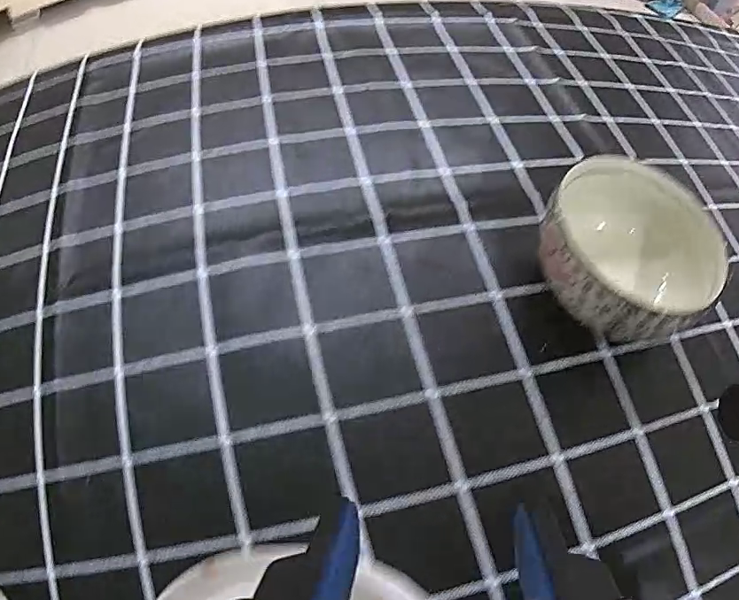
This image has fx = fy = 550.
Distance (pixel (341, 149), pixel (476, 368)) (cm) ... 16.6
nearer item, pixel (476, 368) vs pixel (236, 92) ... pixel (476, 368)
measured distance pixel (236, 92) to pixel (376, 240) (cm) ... 16.8
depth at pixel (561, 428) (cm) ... 25.2
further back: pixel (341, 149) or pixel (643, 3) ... pixel (643, 3)
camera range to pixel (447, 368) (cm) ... 26.5
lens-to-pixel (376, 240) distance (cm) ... 30.3
